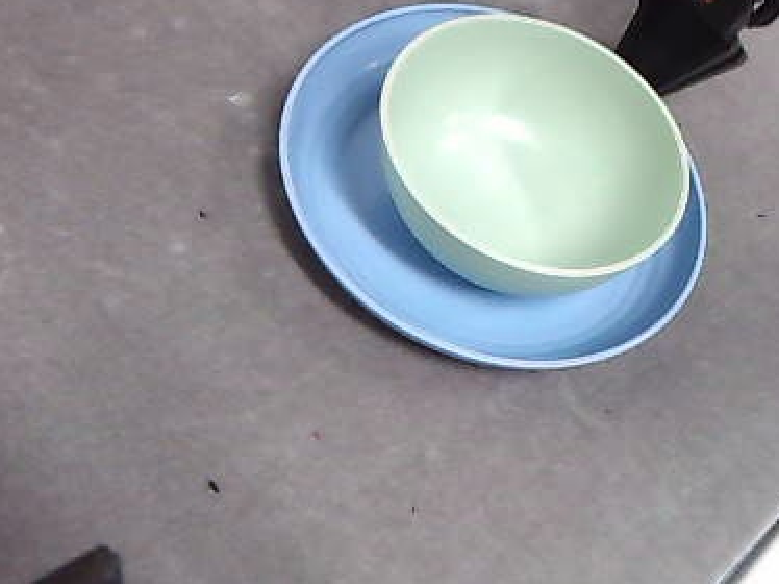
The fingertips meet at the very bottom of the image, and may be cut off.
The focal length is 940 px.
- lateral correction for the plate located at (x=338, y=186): left
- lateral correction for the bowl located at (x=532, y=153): right
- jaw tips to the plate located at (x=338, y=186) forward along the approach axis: 31.5 cm
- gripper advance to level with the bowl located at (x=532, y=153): 36.2 cm
